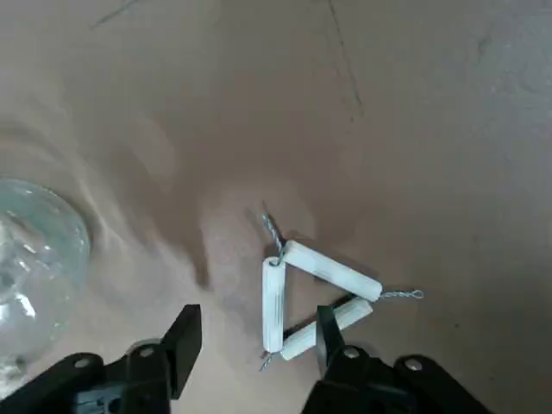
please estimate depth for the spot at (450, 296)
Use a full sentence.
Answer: The camera's distance to the spot at (450, 296) comes out to 186 millimeters.
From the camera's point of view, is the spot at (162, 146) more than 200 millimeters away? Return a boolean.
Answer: False
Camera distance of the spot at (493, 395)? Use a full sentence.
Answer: Measured from the camera, the spot at (493, 395) is 223 millimeters away.
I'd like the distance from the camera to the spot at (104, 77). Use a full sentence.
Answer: The spot at (104, 77) has a depth from the camera of 130 millimeters.
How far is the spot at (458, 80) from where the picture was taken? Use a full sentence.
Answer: In camera coordinates, the spot at (458, 80) has a depth of 139 millimeters.
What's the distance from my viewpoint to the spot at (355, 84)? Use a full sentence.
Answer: From the lens, the spot at (355, 84) is about 137 millimeters away.
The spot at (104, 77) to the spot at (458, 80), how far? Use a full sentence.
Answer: The 3D distance between the spot at (104, 77) and the spot at (458, 80) comes to 143 millimeters.
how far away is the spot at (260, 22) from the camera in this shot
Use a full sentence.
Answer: The spot at (260, 22) lies at roughly 125 millimeters from the camera.
